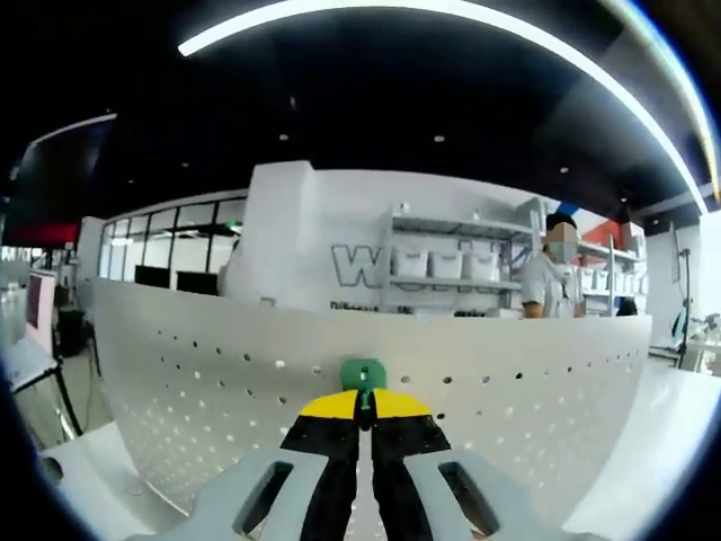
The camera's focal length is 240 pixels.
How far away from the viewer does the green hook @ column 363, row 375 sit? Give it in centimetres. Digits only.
12
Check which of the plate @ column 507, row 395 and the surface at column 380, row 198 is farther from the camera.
surface at column 380, row 198
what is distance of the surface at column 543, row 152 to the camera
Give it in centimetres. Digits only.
172
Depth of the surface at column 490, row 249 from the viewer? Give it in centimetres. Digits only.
255
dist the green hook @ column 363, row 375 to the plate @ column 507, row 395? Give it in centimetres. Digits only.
10
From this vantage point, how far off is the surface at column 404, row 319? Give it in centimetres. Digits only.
13
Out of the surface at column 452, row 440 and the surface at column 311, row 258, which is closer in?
surface at column 452, row 440
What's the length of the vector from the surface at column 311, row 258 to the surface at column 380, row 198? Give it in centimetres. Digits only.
104
